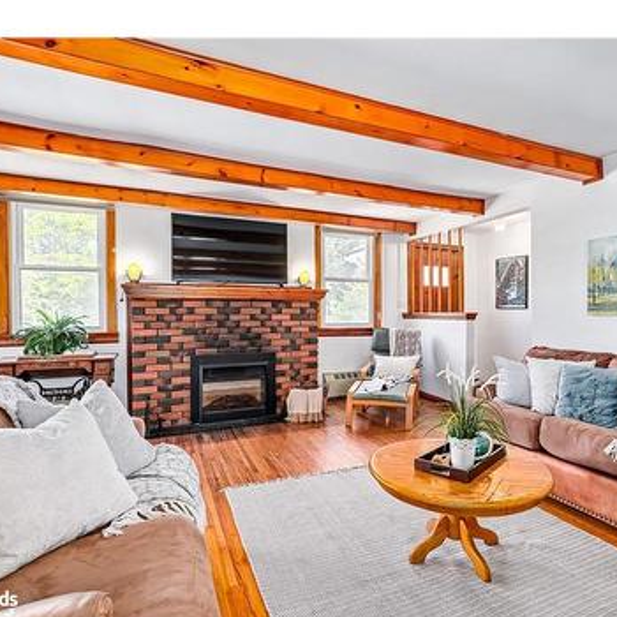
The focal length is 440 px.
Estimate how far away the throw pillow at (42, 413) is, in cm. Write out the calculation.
Opposite edges: (17, 406), (63, 406)
Real size ≈ 18.9 cm
Apparent size = 63 - 17 = 46 px
Distance = focal length × real size / apparent size = 440 × 18.9 / 46 = 180.8 cm
